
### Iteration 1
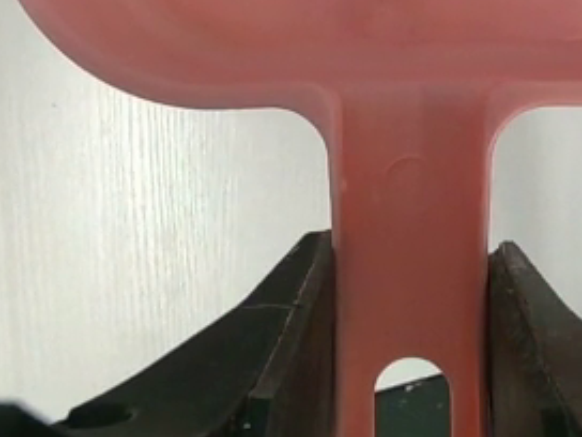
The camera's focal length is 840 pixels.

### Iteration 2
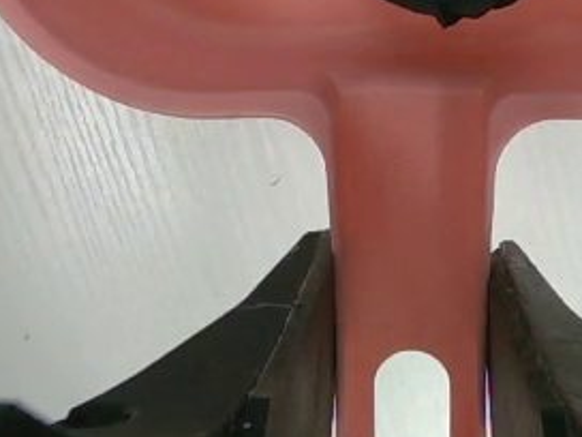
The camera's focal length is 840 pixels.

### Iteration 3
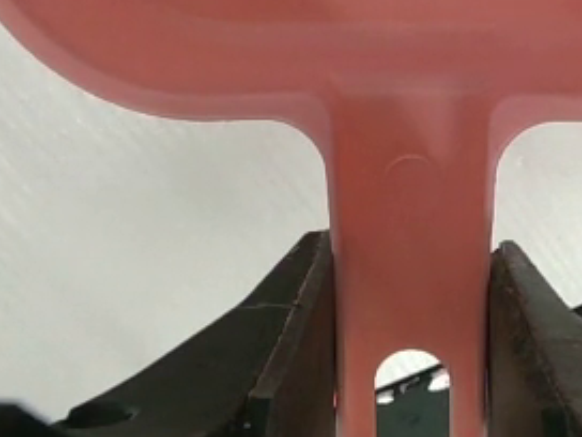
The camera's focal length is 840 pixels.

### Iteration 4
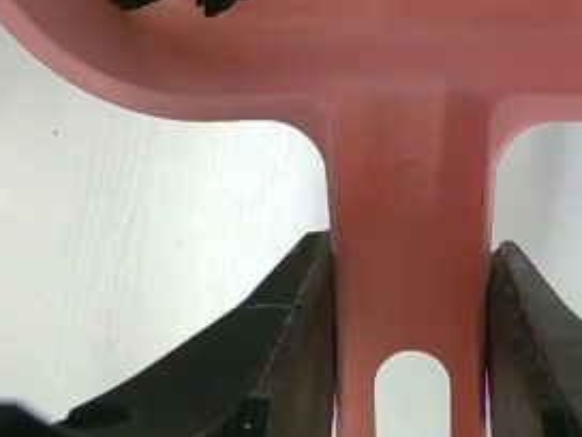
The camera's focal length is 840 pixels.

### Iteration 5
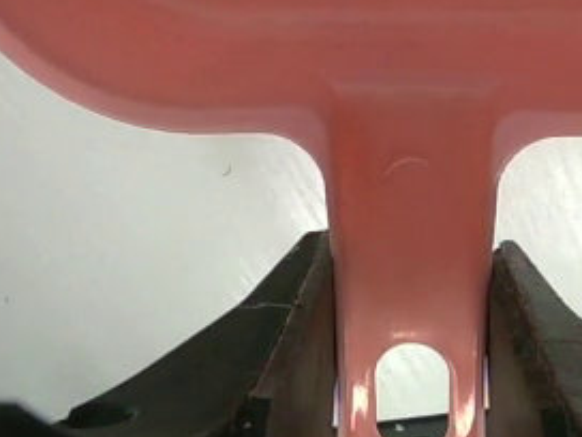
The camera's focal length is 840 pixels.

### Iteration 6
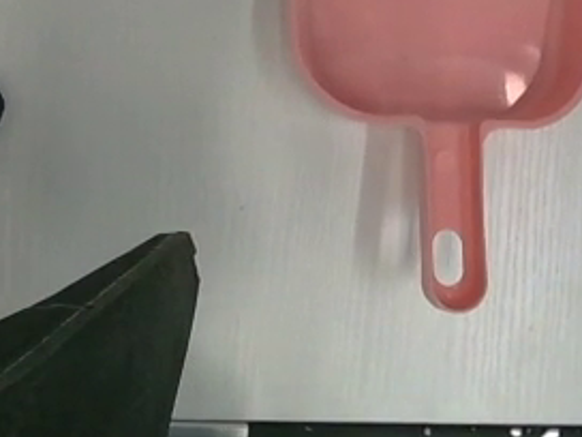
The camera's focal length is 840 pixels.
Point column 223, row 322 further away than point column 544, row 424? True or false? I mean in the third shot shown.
True
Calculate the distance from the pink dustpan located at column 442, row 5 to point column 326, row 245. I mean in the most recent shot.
123 mm
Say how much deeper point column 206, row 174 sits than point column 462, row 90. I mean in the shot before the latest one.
93 mm
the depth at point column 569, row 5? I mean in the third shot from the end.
137 mm
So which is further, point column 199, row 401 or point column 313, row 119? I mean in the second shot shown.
Point column 313, row 119
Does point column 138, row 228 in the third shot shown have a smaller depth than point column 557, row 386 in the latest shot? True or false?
True
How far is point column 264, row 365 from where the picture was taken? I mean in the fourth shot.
92 mm
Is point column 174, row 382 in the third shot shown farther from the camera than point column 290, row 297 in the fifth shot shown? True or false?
False
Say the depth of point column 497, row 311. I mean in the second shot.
115 mm
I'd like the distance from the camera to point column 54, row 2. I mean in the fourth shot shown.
134 mm
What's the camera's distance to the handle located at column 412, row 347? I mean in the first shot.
134 mm
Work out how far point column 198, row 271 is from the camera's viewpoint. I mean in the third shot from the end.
535 mm
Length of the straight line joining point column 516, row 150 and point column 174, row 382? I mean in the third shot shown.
137 mm
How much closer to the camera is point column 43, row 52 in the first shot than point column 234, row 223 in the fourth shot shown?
137 mm
